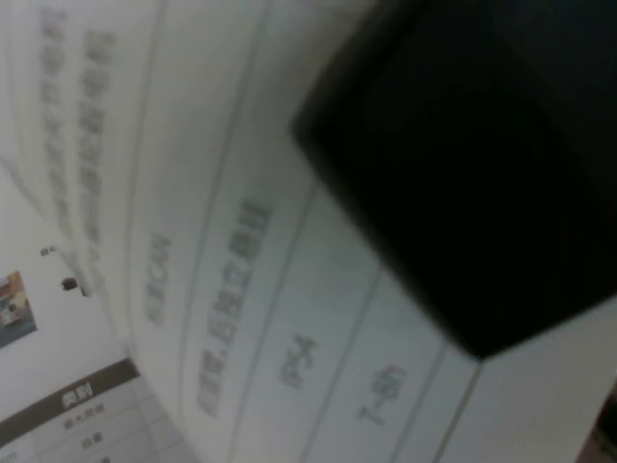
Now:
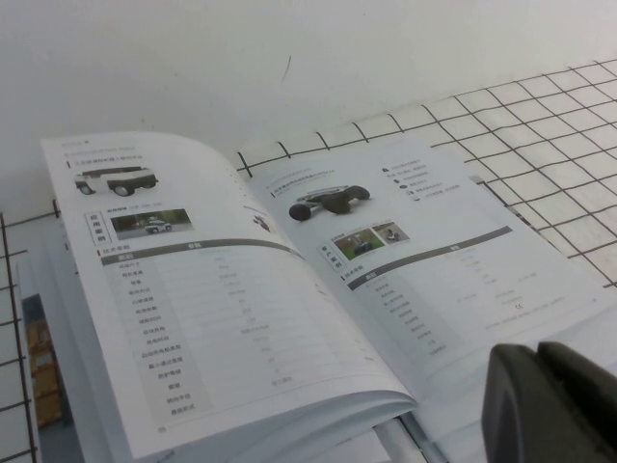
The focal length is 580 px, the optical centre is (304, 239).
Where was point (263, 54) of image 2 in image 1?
out of view
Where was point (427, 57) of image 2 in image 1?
out of view
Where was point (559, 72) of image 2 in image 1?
out of view
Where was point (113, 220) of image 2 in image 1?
out of view
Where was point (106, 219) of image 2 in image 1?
out of view
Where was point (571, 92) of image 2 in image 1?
out of view
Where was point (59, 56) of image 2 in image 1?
out of view
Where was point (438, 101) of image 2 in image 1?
out of view
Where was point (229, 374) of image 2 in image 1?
out of view
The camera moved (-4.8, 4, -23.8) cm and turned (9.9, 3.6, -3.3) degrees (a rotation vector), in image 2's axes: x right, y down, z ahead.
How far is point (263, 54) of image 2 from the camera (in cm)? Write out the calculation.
Same point in image 1: out of view, so can't triangulate
Depth by eye ≈ 58.1 cm
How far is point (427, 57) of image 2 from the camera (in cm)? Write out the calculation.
Same point in image 1: out of view, so can't triangulate
Depth by eye ≈ 68.0 cm
